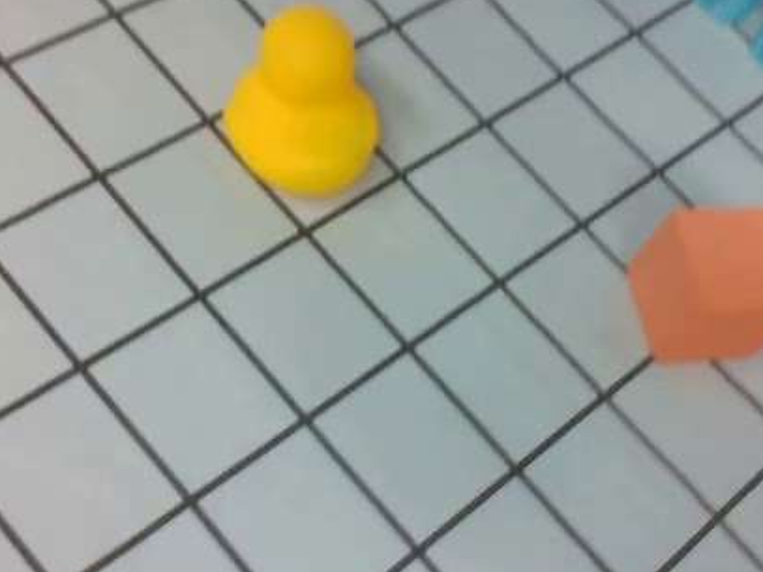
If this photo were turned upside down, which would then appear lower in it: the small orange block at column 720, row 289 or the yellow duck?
The yellow duck
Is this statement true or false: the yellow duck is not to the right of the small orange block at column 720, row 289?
True
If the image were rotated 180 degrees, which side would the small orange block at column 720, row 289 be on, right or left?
Left
